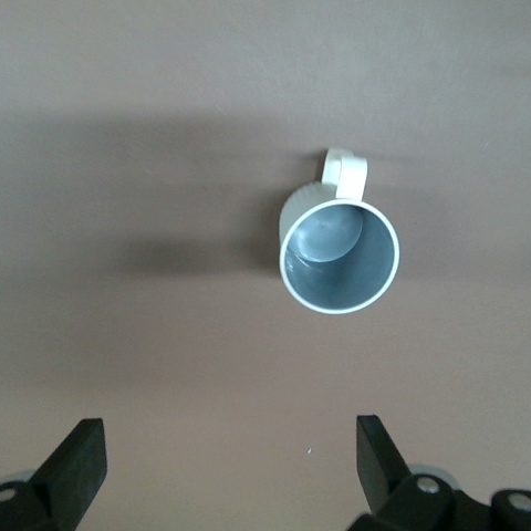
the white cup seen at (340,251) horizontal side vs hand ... Right
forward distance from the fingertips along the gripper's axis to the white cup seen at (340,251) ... 247 millimetres
